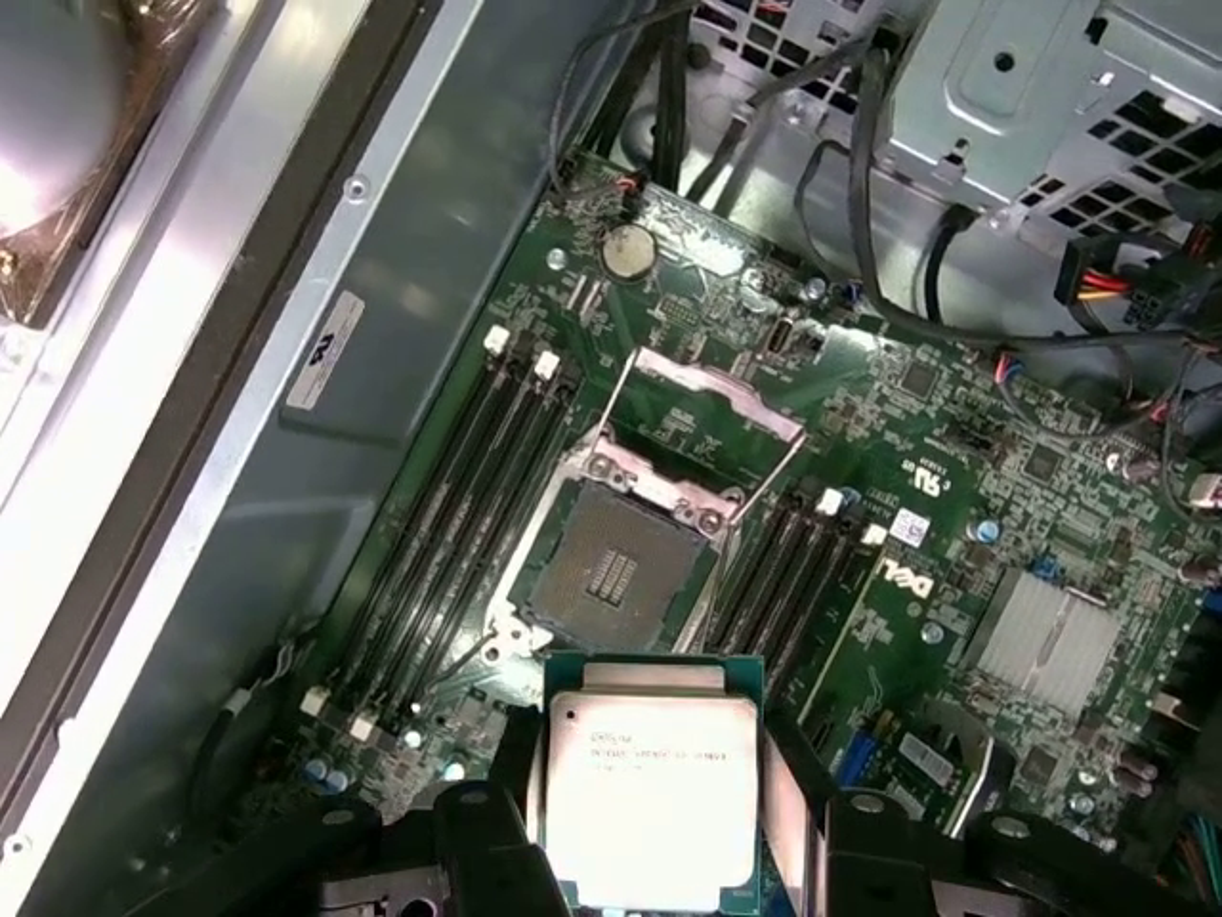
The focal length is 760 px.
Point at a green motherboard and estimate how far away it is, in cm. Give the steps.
Pixel: (680, 449)
Edge pixels: (411, 455), (1124, 806)
Apparent size = √((1124 - 411)² + (806 - 455)²) = 795 px
Actual size ≈ 30.7 cm
Distance from the camera = focal length · actual size / apparent size = 760 · 30.7 / 795 = 29.3 cm
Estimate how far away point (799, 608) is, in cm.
28.6
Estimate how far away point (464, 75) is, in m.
0.163
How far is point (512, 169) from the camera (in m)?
0.248
